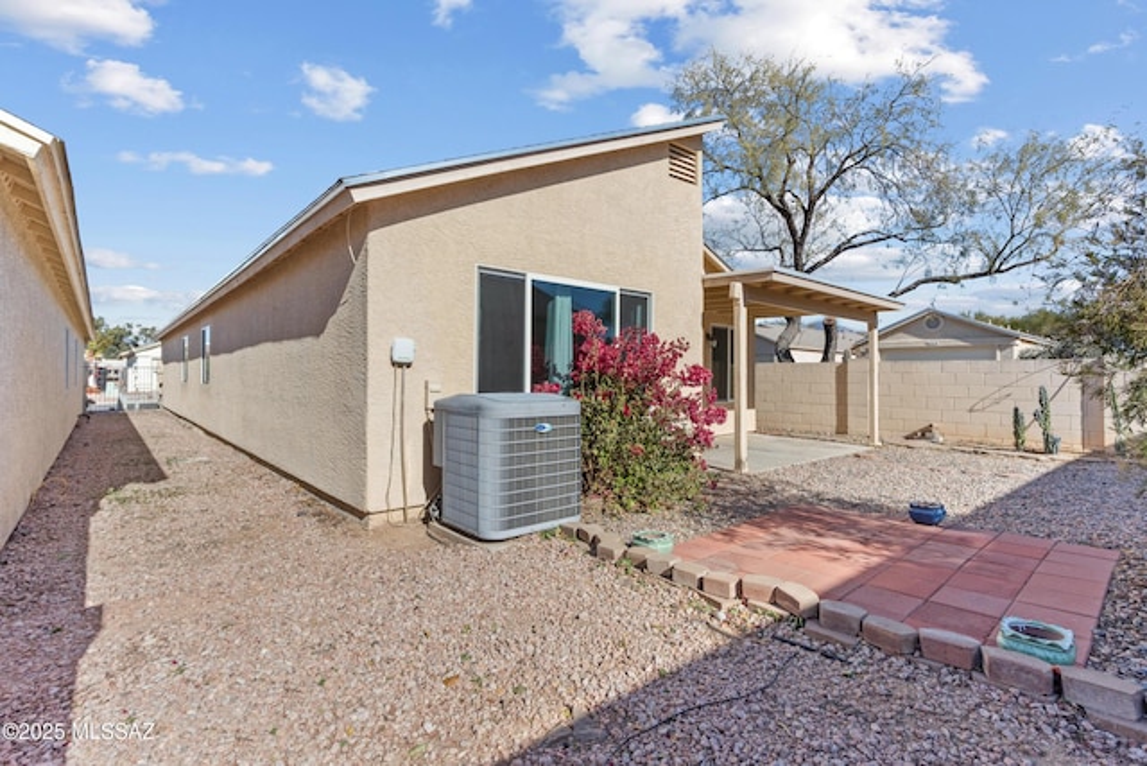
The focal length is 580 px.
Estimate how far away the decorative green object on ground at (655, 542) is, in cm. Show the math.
Endpoints: (631, 535), (674, 545)
Real size ≈ 35.5 cm
Size in pixels = √((674 − 631)² + (545 − 535)²) = 44 px
Distance = focal length × real size / size in pixels = 580 × 35.5 / 44 = 468.0 cm
